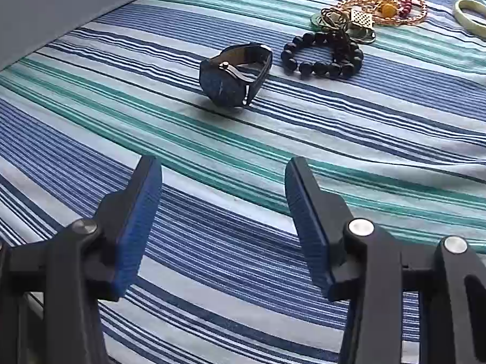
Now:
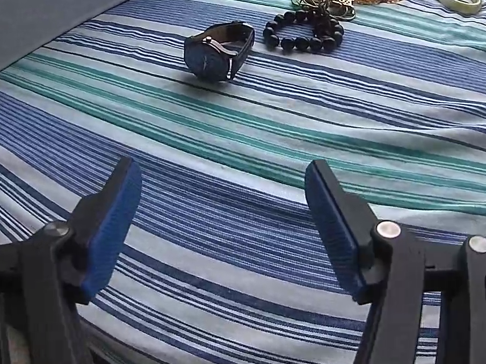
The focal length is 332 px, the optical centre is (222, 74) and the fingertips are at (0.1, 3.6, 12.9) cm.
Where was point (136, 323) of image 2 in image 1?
[143, 351]
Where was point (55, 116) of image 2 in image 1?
[65, 135]
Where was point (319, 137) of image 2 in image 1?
[334, 170]
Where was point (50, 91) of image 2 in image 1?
[60, 106]
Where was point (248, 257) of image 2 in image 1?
[257, 293]
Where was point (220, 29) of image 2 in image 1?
[237, 51]
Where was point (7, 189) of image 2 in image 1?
[17, 210]
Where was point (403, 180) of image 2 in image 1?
[416, 218]
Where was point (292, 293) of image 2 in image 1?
[299, 330]
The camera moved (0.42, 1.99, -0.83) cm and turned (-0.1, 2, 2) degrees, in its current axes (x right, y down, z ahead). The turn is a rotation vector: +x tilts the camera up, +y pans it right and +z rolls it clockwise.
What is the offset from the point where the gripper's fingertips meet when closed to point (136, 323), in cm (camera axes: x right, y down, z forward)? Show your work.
Same point in image 1: (143, 351)
Lens distortion: too large to triangulate
Depth by eye ~ 14.3 cm
Right of the camera ~ -4.9 cm
Down from the camera ~ 14.0 cm
Offset = (right, down, depth) - fingertips = (-4.9, 14.0, 14.3) - (0.1, 3.6, 12.9) = (-5.0, 10.4, 1.4) cm
Would the fingertips close on that exact spot? no
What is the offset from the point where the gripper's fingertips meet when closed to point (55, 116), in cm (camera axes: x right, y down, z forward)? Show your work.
Same point in image 1: (65, 135)
Lens distortion: too large to triangulate
Depth by eye ~ 26.4 cm
Right of the camera ~ -14.7 cm
Down from the camera ~ 3.7 cm
Offset = (right, down, depth) - fingertips = (-14.7, 3.7, 26.4) - (0.1, 3.6, 12.9) = (-14.8, 0.1, 13.5) cm
Would the fingertips close on that exact spot? no
